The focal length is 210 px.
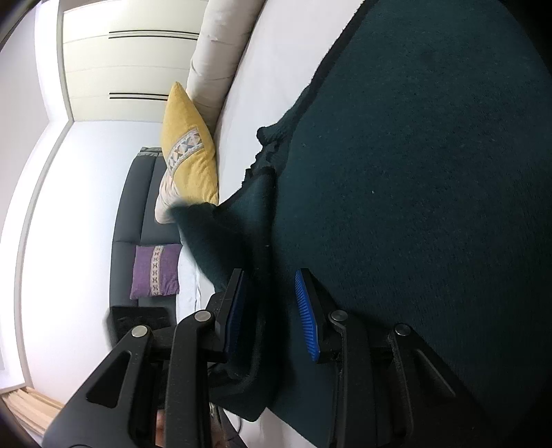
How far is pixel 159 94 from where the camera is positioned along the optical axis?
1.765 m

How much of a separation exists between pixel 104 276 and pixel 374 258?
204.2 cm

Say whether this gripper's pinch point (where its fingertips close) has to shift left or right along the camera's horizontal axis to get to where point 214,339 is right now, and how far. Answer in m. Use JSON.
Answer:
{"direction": "left", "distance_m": 0.022}

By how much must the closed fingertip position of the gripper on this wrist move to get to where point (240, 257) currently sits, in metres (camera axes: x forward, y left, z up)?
(0.019, 0.023, 0.012)

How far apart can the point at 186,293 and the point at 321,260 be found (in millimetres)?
1199

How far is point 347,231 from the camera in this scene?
0.098 metres

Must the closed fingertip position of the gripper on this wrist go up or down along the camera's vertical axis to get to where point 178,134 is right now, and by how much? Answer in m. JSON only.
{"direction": "up", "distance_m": 0.311}

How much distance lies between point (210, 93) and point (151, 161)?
140.3cm

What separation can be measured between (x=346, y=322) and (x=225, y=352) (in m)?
0.047

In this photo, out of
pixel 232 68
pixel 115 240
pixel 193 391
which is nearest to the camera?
pixel 193 391

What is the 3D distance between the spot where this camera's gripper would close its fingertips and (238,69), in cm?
62.7

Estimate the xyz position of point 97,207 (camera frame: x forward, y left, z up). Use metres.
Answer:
(1.558, 1.674, 0.155)

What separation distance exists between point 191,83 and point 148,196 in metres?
1.298

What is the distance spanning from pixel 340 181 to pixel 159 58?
2.274 meters

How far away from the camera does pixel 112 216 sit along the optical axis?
1.601 meters

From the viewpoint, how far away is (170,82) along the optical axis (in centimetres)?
165.8

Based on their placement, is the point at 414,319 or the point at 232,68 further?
the point at 232,68

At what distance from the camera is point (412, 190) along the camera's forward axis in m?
0.071

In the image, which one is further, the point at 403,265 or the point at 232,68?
the point at 232,68

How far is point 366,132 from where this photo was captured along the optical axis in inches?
3.50

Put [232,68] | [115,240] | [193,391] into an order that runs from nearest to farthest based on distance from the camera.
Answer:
[193,391], [232,68], [115,240]

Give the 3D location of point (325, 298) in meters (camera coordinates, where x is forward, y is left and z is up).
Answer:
(0.094, -0.026, -0.036)

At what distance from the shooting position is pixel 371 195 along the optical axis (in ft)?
0.288

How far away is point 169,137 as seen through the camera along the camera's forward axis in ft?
1.970

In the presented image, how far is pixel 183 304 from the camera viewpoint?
1151 millimetres

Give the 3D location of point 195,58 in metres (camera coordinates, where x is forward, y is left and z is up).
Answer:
(0.470, 0.227, 0.496)

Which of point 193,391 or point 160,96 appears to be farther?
point 160,96
